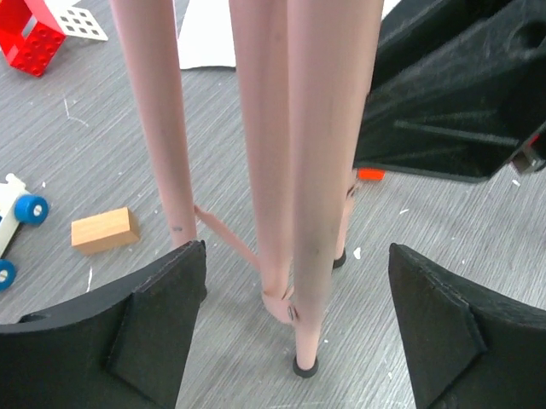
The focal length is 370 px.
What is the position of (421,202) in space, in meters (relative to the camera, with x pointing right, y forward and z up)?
(0.146, 0.353, 0.002)

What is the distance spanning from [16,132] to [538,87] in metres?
0.483

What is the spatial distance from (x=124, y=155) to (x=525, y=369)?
1.329 ft

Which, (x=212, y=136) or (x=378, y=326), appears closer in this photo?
(x=378, y=326)

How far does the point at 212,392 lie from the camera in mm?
288

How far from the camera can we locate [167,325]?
110 mm

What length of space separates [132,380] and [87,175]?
0.349 metres

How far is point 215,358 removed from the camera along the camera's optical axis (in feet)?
0.983

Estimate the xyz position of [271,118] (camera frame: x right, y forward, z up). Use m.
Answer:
(0.000, 0.109, 0.026)

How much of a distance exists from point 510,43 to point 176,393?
14.7 centimetres

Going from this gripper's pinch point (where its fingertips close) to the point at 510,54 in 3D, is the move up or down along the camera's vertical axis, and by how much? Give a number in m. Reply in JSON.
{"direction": "up", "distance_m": 0.062}

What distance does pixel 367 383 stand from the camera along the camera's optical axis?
28.2 centimetres

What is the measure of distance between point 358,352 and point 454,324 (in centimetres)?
23.1

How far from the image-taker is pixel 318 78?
0.252 feet

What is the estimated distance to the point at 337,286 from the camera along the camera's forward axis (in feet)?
1.052

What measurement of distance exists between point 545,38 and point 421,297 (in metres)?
0.080

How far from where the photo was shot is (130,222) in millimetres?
340

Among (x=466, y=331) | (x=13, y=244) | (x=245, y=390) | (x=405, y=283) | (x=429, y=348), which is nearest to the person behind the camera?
(x=466, y=331)

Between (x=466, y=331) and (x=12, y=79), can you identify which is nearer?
(x=466, y=331)

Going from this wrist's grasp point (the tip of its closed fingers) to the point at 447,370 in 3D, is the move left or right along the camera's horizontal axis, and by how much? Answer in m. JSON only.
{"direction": "right", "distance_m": 0.033}

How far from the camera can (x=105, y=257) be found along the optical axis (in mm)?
348

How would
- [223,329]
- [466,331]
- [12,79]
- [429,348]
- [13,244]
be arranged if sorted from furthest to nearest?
[12,79]
[13,244]
[223,329]
[429,348]
[466,331]

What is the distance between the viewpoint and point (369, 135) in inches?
5.04

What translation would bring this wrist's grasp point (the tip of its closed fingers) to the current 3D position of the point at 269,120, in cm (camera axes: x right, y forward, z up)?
(-1.1, -3.9, 4.4)

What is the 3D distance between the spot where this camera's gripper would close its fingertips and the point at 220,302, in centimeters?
19.2

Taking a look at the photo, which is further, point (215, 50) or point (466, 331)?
point (215, 50)

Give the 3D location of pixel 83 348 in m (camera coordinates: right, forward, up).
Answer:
(-0.034, 0.069, -0.026)
